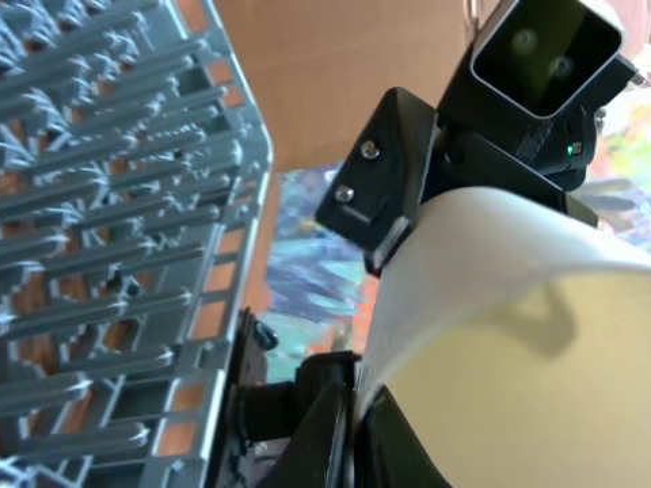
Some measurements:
Query: Locate the cup wall and estimate the distance from the camera (centimeters).
Result: 558,338, 12 cm
Query: Compute the depth of pixel 220,61 in camera coordinates. Round it. Reply in plain English.
Result: Measured from the camera, pixel 220,61 is 53 cm away.
Query: Roughly how much farther back than pixel 479,369 is pixel 419,76? Round it. Reply in plain English.
Result: The distance from the camera to pixel 419,76 exceeds that to pixel 479,369 by 70 cm.
